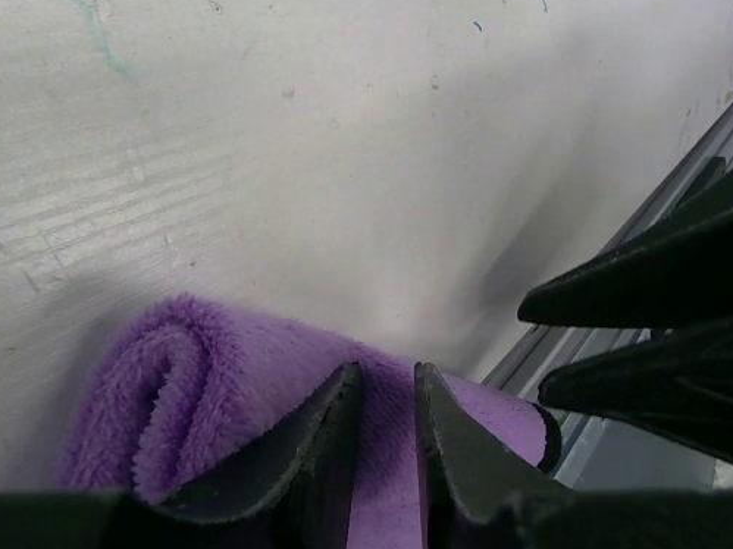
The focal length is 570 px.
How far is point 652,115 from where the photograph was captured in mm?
337

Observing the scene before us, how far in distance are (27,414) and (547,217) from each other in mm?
204

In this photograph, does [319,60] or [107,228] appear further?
[319,60]

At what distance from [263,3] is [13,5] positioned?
4.9 cm

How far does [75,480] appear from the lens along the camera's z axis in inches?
4.14

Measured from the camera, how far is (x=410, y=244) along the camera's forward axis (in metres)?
0.176

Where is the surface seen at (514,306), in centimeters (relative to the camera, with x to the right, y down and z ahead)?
(6.2, 1.3, 23.3)

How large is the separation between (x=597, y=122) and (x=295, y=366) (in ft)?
0.708

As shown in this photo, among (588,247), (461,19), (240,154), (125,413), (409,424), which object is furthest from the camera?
(588,247)

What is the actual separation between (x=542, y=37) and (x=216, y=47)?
5.88 inches

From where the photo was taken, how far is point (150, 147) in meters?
0.112

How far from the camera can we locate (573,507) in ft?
0.108

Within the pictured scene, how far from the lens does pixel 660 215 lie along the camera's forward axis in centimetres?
36.3

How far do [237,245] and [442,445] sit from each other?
0.066 meters

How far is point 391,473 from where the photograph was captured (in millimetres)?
151

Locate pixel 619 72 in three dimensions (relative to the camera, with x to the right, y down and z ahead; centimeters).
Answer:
(13.1, -10.5, 28.5)

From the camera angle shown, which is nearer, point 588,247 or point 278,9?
point 278,9

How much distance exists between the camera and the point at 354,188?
15.4 centimetres

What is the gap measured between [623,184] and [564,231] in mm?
83

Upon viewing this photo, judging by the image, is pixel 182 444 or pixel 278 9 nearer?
pixel 182 444

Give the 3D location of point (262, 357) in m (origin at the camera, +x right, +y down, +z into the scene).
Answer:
(-0.021, 0.017, 0.118)

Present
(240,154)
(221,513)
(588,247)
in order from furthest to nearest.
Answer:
1. (588,247)
2. (240,154)
3. (221,513)

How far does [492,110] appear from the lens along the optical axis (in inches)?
7.88
